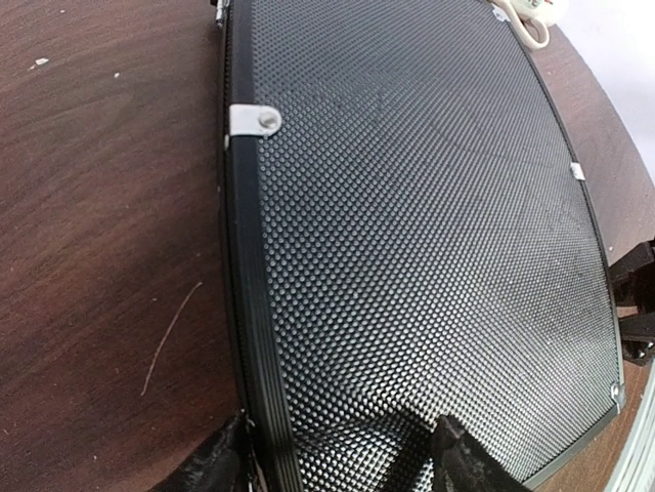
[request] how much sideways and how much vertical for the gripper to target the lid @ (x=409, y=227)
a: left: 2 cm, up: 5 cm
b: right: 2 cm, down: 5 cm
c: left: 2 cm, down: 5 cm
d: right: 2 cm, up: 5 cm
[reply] d
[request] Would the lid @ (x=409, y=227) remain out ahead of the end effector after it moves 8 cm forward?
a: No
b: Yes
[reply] a
